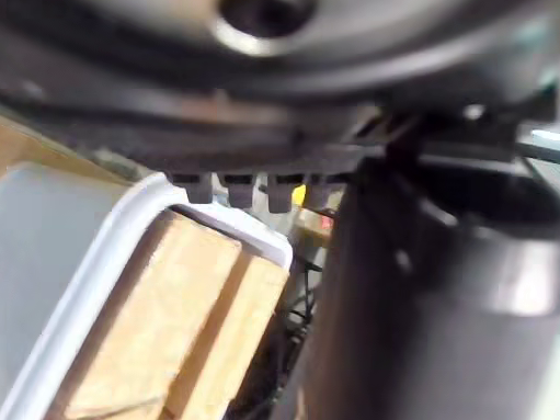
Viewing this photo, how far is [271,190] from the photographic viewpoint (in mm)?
118

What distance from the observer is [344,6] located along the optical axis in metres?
0.040

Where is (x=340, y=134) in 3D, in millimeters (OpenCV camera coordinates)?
(10, -12, 55)

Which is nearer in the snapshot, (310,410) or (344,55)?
(344,55)

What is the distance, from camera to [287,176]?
104mm

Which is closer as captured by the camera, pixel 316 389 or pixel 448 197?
pixel 448 197

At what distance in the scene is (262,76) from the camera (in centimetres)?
4.5

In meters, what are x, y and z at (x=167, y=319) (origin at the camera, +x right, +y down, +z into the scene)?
(-0.127, 0.124, 0.360)

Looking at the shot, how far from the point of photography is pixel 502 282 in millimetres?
44

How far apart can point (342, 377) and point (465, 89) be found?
5.2cm

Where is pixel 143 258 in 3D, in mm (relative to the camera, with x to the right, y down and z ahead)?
(-137, 49, 321)

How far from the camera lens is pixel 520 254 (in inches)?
1.73

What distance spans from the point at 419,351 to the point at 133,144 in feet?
0.189

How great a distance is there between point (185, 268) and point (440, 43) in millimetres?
345

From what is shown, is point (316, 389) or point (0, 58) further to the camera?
point (316, 389)

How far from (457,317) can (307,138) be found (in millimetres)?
35

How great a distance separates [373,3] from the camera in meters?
0.040

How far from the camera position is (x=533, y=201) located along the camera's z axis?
0.161 ft

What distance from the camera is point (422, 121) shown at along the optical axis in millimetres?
54

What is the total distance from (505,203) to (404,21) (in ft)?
0.094
